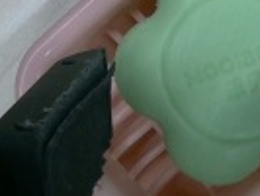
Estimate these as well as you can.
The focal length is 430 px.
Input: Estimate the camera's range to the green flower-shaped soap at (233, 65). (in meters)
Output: roughly 0.10 m
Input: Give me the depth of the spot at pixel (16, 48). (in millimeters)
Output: roughly 168 mm
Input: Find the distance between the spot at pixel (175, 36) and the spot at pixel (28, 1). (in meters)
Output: roughly 0.08 m
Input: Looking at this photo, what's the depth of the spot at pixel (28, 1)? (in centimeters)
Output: roughly 16 cm
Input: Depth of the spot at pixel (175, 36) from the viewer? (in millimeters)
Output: roughly 108 mm
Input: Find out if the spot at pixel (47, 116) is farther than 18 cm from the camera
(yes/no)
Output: no
